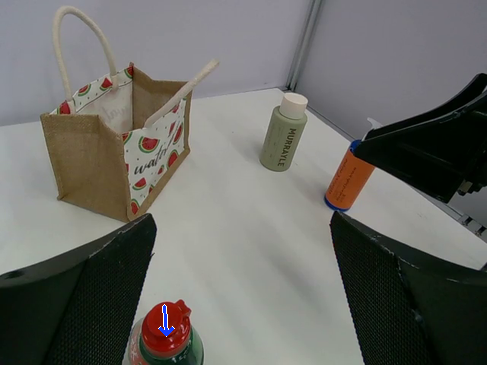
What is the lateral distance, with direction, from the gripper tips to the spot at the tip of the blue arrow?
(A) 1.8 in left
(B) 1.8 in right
A

